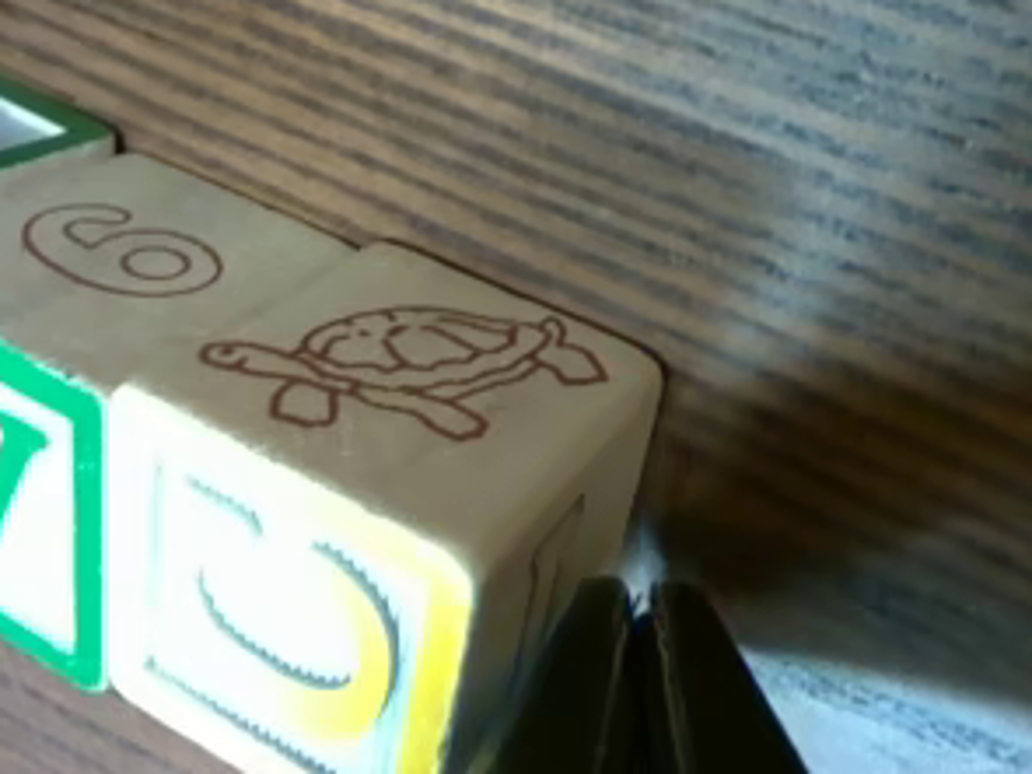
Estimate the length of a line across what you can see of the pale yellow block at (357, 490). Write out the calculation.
True span ≈ 4.2 cm
Edge pixels: (205, 743), (482, 284)
Apparent span = √((482 − 205)² + (743 − 284)²) = 536 px
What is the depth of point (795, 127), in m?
0.085
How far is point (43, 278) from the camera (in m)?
0.092
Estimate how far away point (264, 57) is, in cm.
10.3
